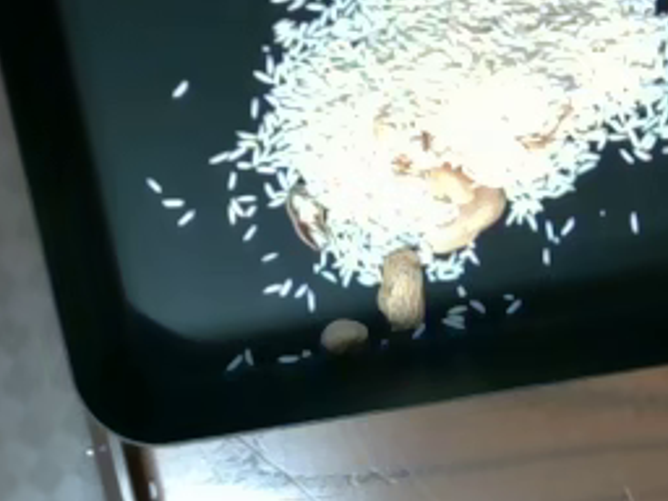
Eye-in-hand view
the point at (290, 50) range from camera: 27.4 centimeters
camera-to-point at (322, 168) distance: 27.8 centimeters
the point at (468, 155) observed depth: 27.6 centimeters
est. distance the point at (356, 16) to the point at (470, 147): 5.5 centimeters
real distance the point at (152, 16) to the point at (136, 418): 12.9 centimeters
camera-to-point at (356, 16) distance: 27.2 centimeters
